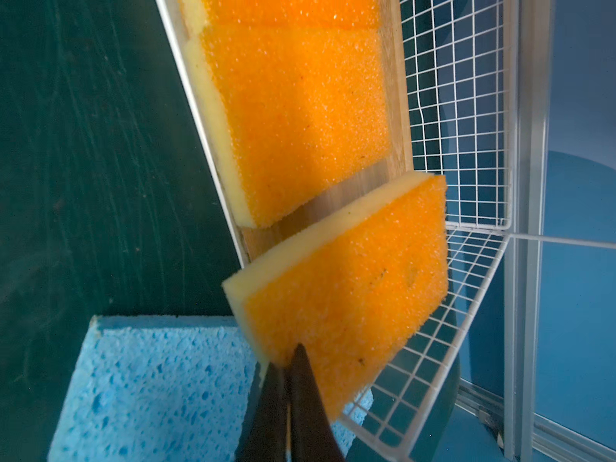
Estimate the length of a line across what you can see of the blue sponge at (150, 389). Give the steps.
Actual size ≈ 7.5 cm
Edges: (68, 389), (250, 389)
Apparent size = 250 - 68 = 182 px
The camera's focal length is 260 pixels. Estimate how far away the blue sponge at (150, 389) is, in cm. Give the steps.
Distance = focal length · actual size / apparent size = 260 · 7.5 / 182 = 10.7 cm
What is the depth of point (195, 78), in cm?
9.5
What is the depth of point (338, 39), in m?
0.126
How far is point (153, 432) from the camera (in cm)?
10.2
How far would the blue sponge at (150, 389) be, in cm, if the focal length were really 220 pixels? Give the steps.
Distance = focal length · actual size / apparent size = 220 · 7.5 / 182 = 9.1 cm
